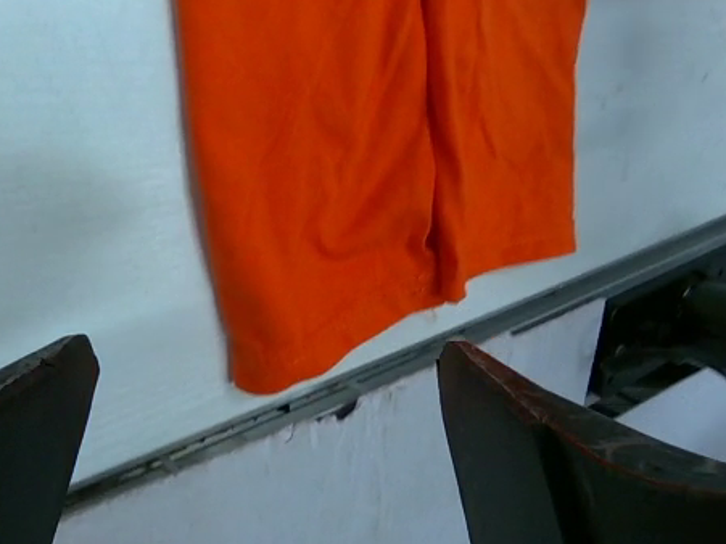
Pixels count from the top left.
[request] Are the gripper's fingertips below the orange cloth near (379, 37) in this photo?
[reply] yes
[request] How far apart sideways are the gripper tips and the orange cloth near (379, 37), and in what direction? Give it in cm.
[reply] right by 4.0
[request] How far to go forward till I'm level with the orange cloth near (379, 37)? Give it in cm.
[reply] 14.6
